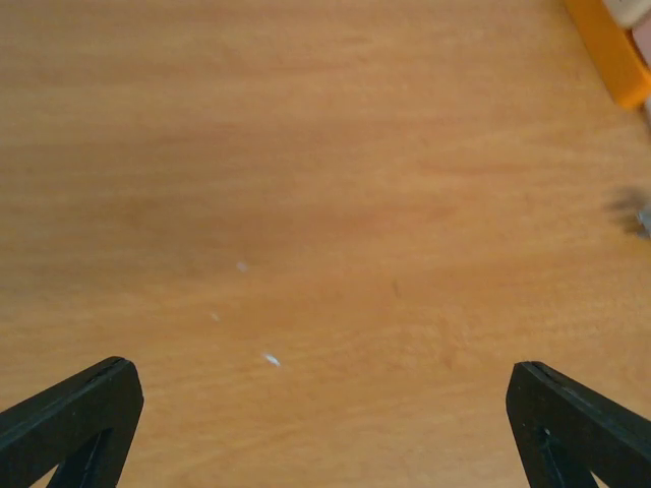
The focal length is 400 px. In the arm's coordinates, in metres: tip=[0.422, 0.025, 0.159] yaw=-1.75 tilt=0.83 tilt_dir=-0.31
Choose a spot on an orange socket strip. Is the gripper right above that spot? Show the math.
Orange socket strip: pixel (623, 68)
Spot straight below the gripper: (289, 387)
Gap right in the picture ≈ 0.266 m
Gap up in the picture ≈ 0.253 m
Picture right, in the arm's axes = (cos(yaw), sin(yaw)) = (cos(-1.75), sin(-1.75)) = (-0.178, -0.984)
Picture up, in the arm's axes = (-sin(yaw), cos(yaw)) = (0.984, -0.178)
Move = gap right × picture right + gap up × picture up = 0.266 × (-0.178, -0.984) + 0.253 × (0.984, -0.178) = (0.202, -0.307) m
Goal = tip + move = (0.422, 0.025) + (0.202, -0.307) = (0.624, -0.282) m
Length of the move = √(0.202² + (-0.307)²) = 0.367 m
Lined up (within 0.02 m)? 0.367 ≥ 0.02, so no
